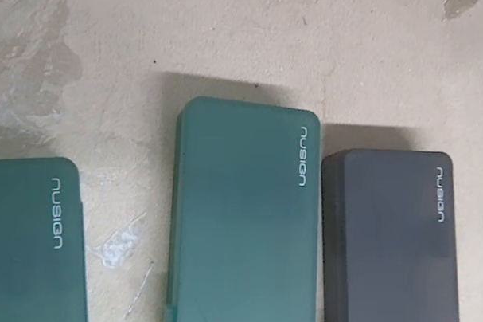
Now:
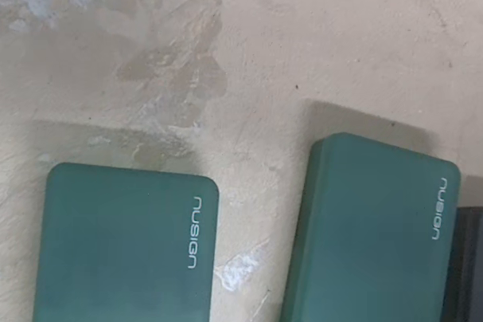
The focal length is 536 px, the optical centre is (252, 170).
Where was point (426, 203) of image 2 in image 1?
[289, 153]
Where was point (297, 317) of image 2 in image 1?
[177, 281]
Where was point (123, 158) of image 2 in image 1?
out of view
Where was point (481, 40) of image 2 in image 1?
out of view
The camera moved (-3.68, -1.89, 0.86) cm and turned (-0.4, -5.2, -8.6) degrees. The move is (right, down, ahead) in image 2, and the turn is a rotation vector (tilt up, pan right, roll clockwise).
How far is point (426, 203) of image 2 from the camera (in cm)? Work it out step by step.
In image 1: (289, 153)
Lens distortion: small
With the camera's turn undone = (289, 153) rotated by (0.4, 5.2, 8.6) degrees = (341, 159)
Disparity in x = 341 - 426 = -85 px
Pixels from centre = 341 - 252 = 89 px
Depth = (focal length * move right - pixels from centre * move ahead) / disparity = (536 * (-3.68) - 89 * 0.86) / (-85) = (-1972.48 - 76.54) / (-85) = -2049.02 / (-85) = 24.1 cm
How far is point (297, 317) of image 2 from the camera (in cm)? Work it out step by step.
In image 1: (177, 281)
Lens distortion: small, but non-square pixels can throw off triangulation
Depth by eye ~ 22.8 cm
